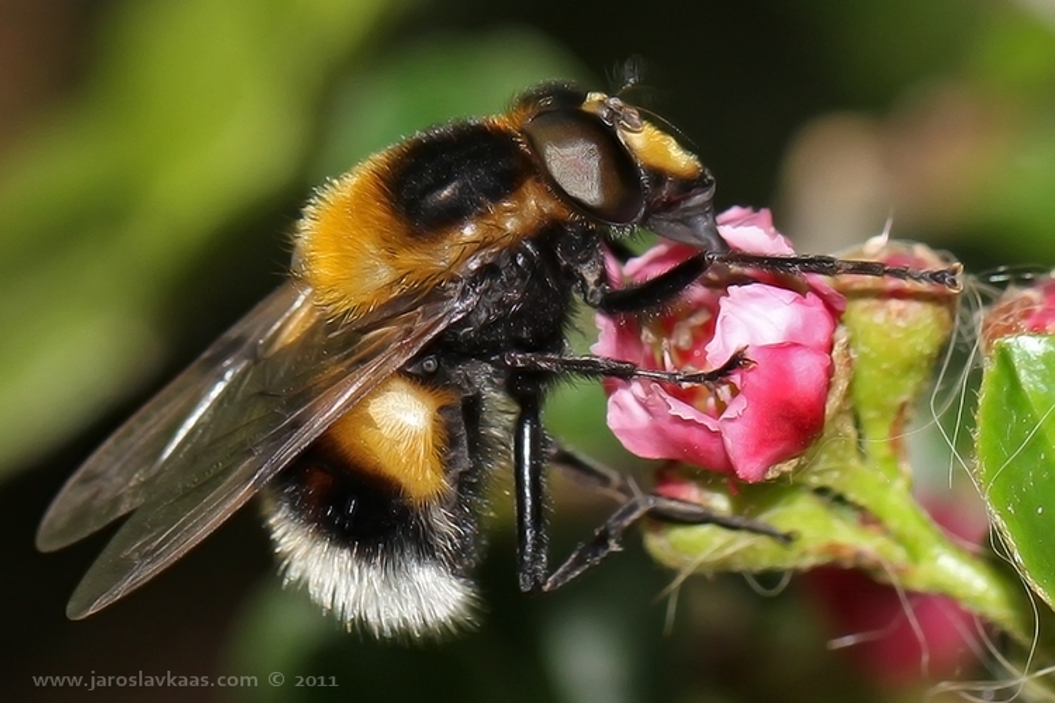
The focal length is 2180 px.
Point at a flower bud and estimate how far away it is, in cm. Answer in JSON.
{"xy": [708, 340], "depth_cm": 5.2}
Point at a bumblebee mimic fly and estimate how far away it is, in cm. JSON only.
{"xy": [417, 371], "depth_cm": 5.2}
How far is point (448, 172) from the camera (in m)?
0.051
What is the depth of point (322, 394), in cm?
5.0
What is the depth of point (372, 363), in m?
0.050
